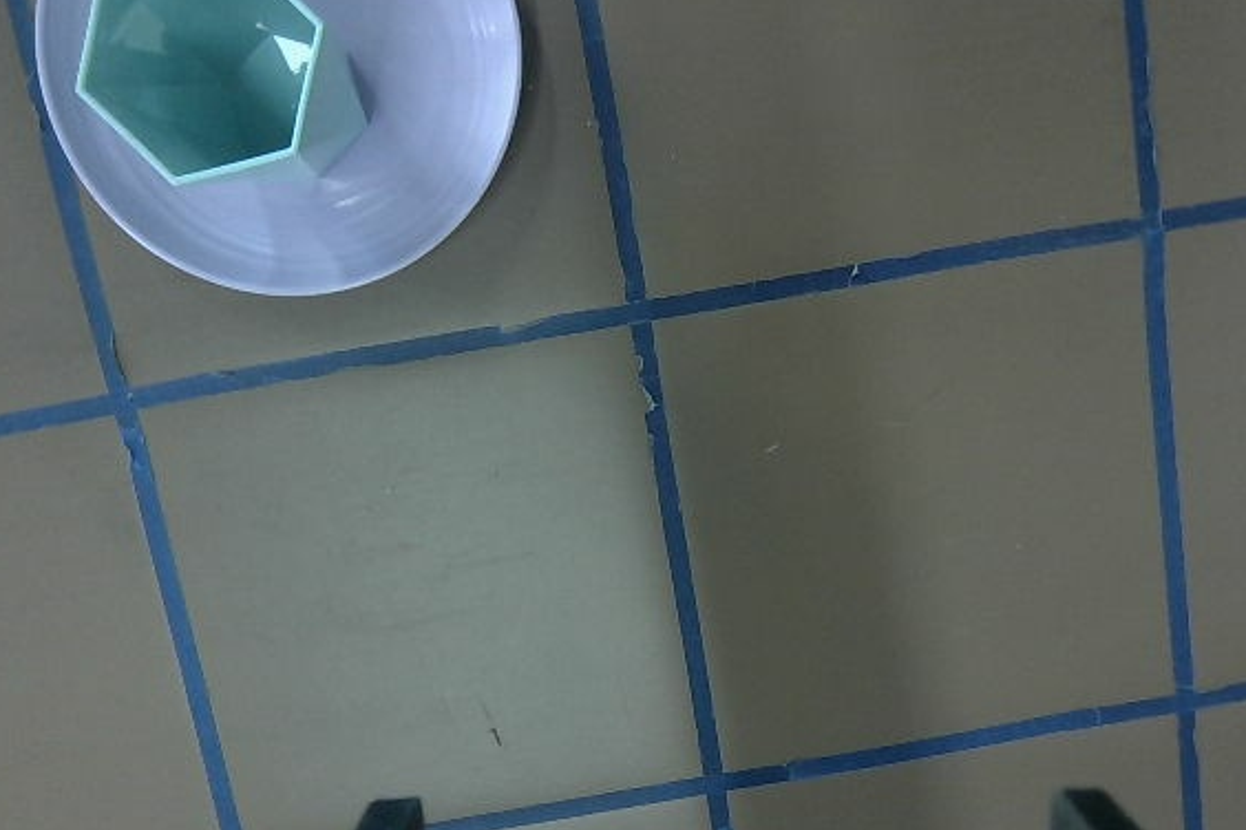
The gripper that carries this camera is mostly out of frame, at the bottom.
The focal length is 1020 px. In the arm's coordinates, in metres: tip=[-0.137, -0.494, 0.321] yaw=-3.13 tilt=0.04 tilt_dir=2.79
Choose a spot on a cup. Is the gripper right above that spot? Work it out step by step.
Cup: pixel (215, 71)
Going straight down, the gripper lands at: (655, 483)
Offset right in the image ~ -0.185 m
Offset up in the image ~ 0.187 m
Image right, in the arm's axes = (cos(yaw), sin(yaw)) = (cos(-3.13), sin(-3.13)) = (-1.000, -0.012)
Image up, in the arm's axes = (-sin(yaw), cos(yaw)) = (0.012, -1.000)
Move = offset right * image right + offset up * image up = -0.185 * (-1.000, -0.012) + 0.187 * (0.012, -1.000) = (0.187, -0.185) m
Target = tip + move = (-0.137, -0.494) + (0.187, -0.185) = (0.050, -0.679) m
Length of the move = sqrt(0.187**2 + (-0.185)**2) = 0.263 m
Lined up (within 0.02 m)? 0.263 >= 0.02, so no
